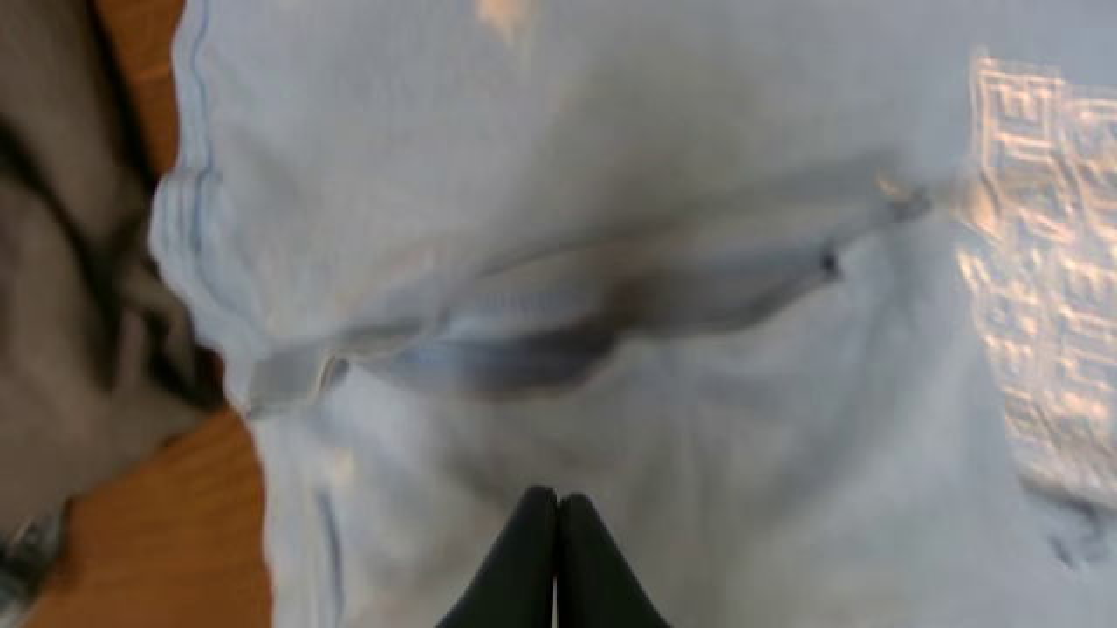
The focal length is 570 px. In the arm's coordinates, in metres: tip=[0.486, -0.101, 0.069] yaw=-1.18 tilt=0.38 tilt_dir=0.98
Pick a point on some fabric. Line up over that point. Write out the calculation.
Fabric: at (548, 267)
Going straight down, the gripper lands at: (612, 398)
Gap right in the picture: about -0.019 m
Gap up in the picture: about 0.037 m
Picture right, in the arm's axes = (cos(yaw), sin(yaw)) = (cos(-1.18), sin(-1.18)) = (0.381, -0.925)
Picture up, in the arm's axes = (-sin(yaw), cos(yaw)) = (0.925, 0.381)
Move = gap right * picture right + gap up * picture up = -0.019 * (0.381, -0.925) + 0.037 * (0.925, 0.381) = (0.027, 0.032) m
New position = tip + move = (0.486, -0.101) + (0.027, 0.032) = (0.513, -0.069) m
Distance to move = sqrt(0.027^2 + 0.032^2) = 0.042 m
Lined up before the move (within 0.02 m)? 0.042 >= 0.02, so no
